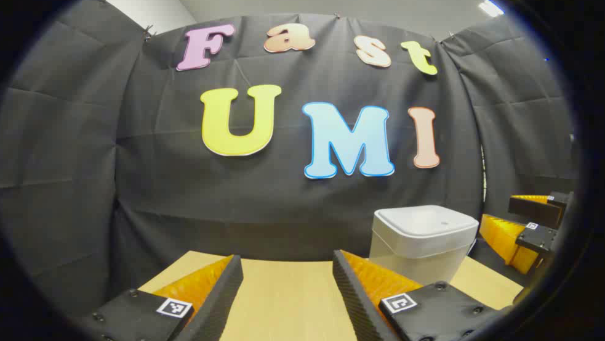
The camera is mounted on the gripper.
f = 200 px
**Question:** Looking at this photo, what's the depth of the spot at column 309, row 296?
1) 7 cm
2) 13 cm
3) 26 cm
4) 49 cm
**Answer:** 4) 49 cm

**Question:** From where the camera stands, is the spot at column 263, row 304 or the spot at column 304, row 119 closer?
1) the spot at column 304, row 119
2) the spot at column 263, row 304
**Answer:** 2) the spot at column 263, row 304

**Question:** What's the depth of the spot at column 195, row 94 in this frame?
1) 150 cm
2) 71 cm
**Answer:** 2) 71 cm

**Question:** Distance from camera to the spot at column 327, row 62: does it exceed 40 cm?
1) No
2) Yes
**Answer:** 2) Yes

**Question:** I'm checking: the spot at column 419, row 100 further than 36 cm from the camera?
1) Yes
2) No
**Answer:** 1) Yes

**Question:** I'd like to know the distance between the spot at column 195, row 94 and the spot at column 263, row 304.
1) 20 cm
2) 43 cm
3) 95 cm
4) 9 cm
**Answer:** 3) 95 cm

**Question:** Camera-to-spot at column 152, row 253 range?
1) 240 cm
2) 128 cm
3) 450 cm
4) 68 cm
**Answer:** 4) 68 cm

